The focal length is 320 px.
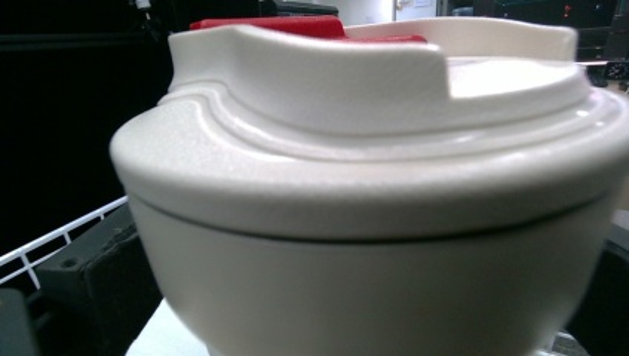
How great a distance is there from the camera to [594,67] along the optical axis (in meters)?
1.391

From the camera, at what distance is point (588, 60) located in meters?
1.402

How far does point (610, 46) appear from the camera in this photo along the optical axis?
1.356 m

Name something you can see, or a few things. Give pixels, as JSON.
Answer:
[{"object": "container", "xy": [371, 223]}]

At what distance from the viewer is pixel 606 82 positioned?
1.321 m

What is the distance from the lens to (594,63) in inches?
54.73
